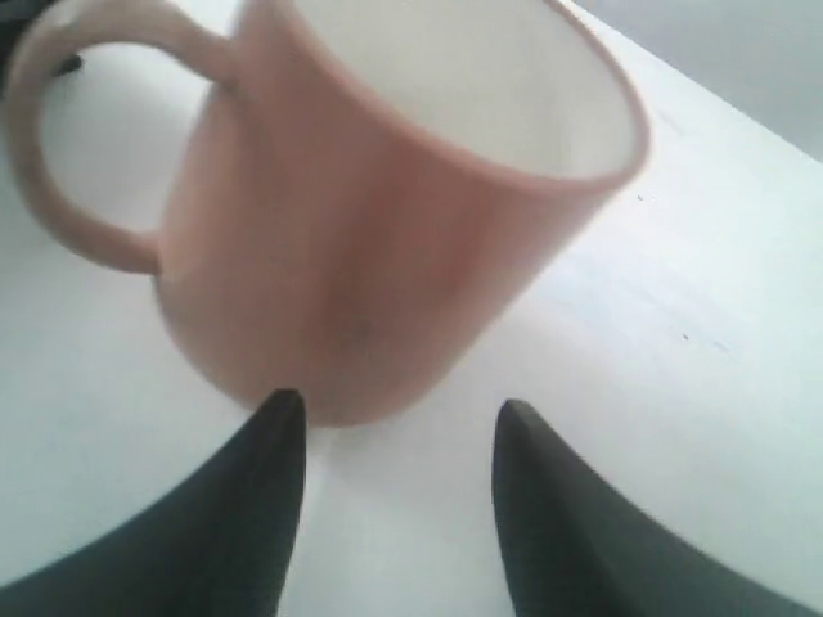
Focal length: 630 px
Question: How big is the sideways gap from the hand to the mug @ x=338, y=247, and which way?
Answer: The left/right displacement of the mug @ x=338, y=247 relative to the tool tip is 1.1 centimetres left.

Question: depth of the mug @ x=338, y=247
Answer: The mug @ x=338, y=247 sits 10.6 centimetres from the camera.

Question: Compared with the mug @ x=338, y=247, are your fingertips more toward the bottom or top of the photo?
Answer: The fingertips are nearer the bottom of the photo than the mug @ x=338, y=247.

